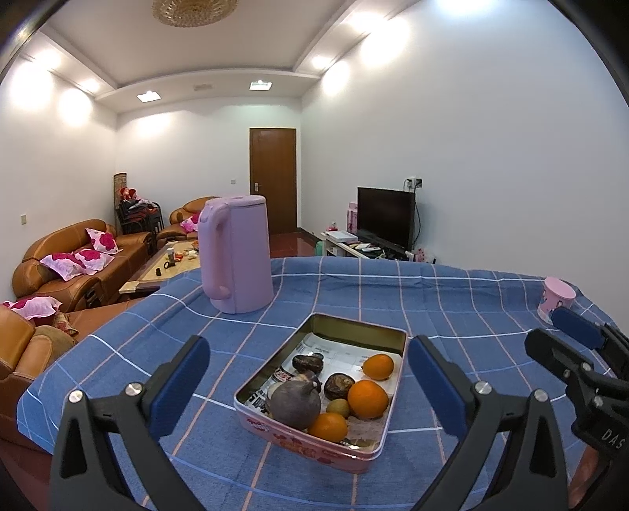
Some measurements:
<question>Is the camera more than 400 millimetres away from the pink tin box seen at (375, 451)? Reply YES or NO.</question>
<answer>NO</answer>
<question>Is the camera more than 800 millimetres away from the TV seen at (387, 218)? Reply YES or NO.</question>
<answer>YES</answer>
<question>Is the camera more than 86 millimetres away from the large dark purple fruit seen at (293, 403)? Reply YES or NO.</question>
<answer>YES</answer>
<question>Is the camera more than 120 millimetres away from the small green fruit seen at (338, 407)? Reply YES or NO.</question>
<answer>YES</answer>
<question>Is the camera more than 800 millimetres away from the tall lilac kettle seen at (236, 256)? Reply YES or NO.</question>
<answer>NO</answer>
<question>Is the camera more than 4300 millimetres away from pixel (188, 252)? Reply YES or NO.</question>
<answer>NO</answer>
